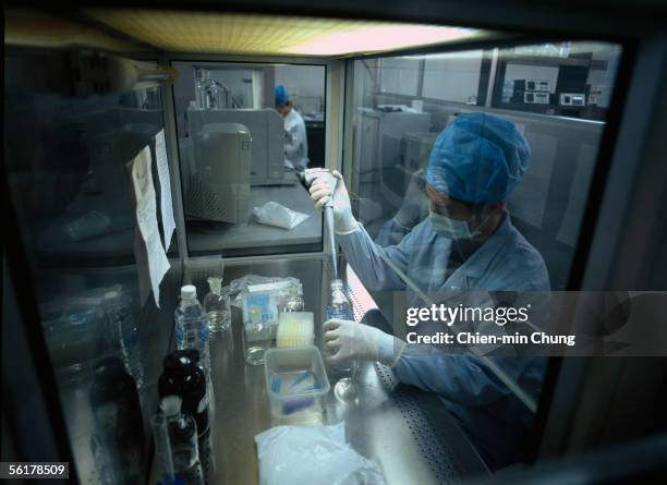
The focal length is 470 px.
Depth estimate for the dark glass bottle at <186, 385>, please. [mm] Leave out the unit. -> 700
Which is nearer to the camera, would you say: the clear plastic bottle at <349, 368> or the pipette? -> clear plastic bottle
Between the pipette at <327, 208> and the clear plastic bottle at <349, 368>, how far is it in mm? Leave out the unit. -> 410
What's the length of the vector from the spot at <518, 302> to the dark glass bottle at <186, 385> in mm? Leave out the unit. -> 589
From the spot at <361, 264>, how far is the spot at <253, 335> in mm? Leave out the unit. -> 346
Of the spot at <253, 335> and the spot at <361, 264>, which is a longer way from the camera? -> spot at <361, 264>
How far into the scene is the spot at <663, 35>, counting from the camera in mm? Leave out the unit. -> 389
Find the distance between the spot at <518, 302> and the camera. [mm] Leave out the unit. -> 869
